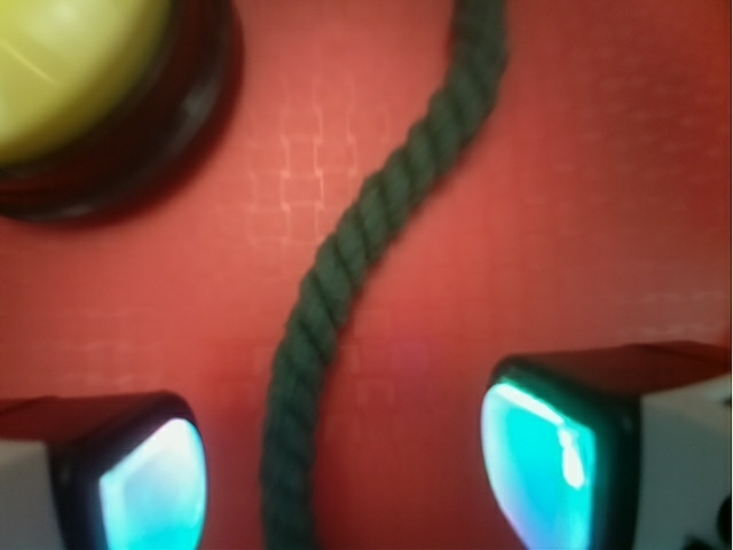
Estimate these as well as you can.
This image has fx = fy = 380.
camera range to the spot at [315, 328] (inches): 3.3
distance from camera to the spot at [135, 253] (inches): 3.6
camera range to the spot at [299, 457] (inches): 3.3
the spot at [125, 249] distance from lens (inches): 3.6
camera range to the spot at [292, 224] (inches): 3.6
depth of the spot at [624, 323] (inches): 3.6
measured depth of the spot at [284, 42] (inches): 3.8
